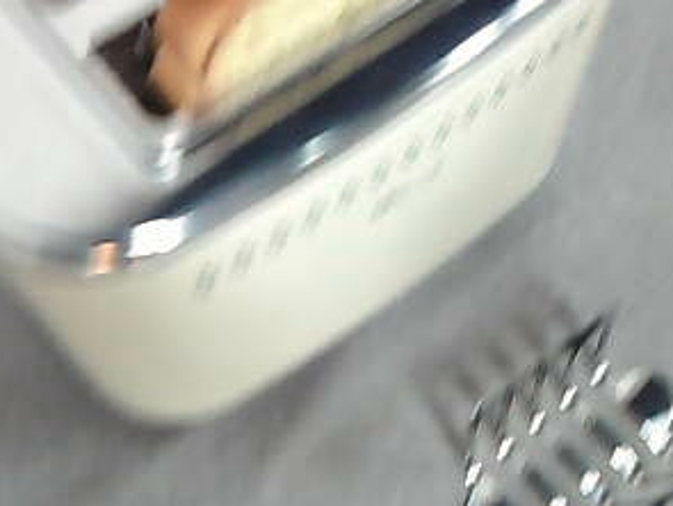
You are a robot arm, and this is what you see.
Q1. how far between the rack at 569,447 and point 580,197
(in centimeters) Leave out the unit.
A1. 12.8

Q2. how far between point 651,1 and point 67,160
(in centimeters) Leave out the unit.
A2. 36.6

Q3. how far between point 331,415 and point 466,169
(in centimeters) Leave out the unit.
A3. 13.2

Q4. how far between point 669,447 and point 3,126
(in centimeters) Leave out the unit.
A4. 30.4

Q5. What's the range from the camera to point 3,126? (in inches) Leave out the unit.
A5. 12.0

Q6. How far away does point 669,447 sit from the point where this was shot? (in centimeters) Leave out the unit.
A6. 44.6

